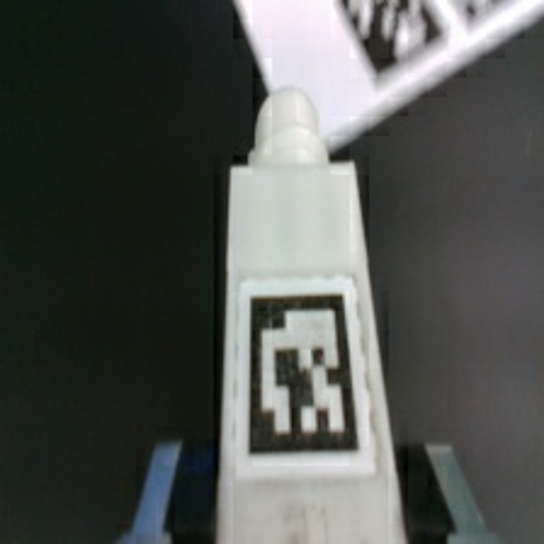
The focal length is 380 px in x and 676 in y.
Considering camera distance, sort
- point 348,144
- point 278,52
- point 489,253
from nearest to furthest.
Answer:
point 489,253 → point 348,144 → point 278,52

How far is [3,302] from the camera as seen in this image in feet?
0.616

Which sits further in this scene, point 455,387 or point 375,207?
point 375,207

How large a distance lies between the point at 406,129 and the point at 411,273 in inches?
2.06

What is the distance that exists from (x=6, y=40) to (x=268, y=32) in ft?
0.547

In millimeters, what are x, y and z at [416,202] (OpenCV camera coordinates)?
(73, -19, 198)

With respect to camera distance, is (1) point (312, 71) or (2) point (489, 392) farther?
(1) point (312, 71)

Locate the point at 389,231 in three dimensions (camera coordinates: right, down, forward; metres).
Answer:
(0.057, -0.010, 0.193)

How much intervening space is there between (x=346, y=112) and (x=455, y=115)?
2.38 inches

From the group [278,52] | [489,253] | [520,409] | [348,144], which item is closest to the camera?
[520,409]

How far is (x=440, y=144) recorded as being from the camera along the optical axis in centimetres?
20.9

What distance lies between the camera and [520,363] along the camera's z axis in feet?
0.560

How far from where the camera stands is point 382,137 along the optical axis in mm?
212

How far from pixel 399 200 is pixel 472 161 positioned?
43mm

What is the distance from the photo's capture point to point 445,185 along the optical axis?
20.1cm

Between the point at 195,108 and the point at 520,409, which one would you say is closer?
the point at 520,409

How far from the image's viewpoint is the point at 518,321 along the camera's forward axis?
17.7 centimetres

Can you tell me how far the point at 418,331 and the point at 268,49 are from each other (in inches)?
5.11

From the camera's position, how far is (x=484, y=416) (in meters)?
0.164

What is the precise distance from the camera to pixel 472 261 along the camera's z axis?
18.7cm

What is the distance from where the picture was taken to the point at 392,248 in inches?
7.49

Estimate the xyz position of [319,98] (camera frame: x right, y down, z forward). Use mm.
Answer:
(25, -55, 222)

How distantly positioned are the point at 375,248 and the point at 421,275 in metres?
0.023
